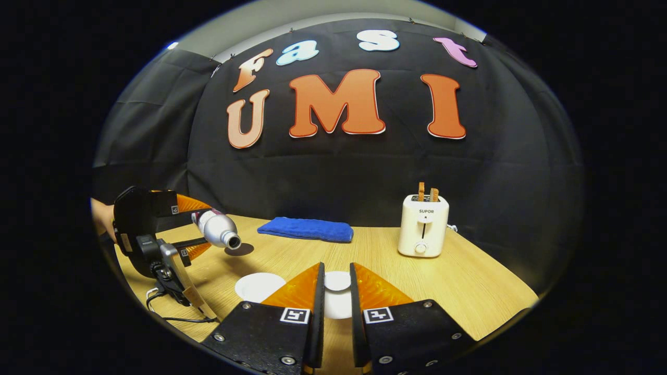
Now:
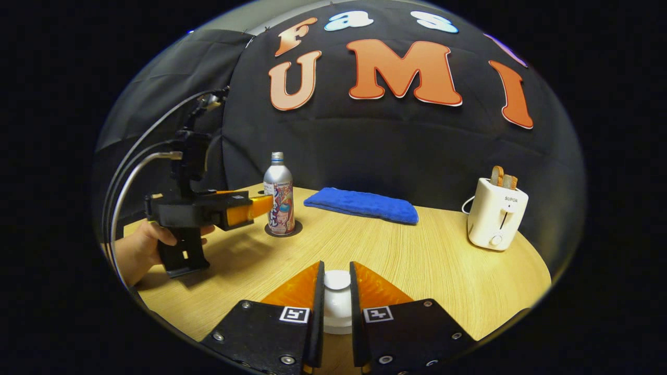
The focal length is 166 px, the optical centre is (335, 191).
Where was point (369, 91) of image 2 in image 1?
[305, 130]
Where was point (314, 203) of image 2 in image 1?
[265, 230]
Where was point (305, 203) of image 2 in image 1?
[258, 230]
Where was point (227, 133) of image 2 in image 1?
[191, 167]
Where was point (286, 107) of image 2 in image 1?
[240, 145]
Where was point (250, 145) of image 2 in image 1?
[212, 179]
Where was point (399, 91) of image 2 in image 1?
[329, 127]
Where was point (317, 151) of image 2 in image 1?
[266, 185]
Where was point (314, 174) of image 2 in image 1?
[266, 205]
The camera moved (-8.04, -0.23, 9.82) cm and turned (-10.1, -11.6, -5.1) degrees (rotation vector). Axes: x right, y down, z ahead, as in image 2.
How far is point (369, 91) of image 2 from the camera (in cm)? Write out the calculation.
Match in image 1: (305, 130)
Lens distortion: too large to triangulate
Depth ≈ 44.3 cm
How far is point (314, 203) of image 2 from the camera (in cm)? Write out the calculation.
Match in image 1: (265, 230)
Lens distortion: too large to triangulate
Depth ≈ 53.8 cm
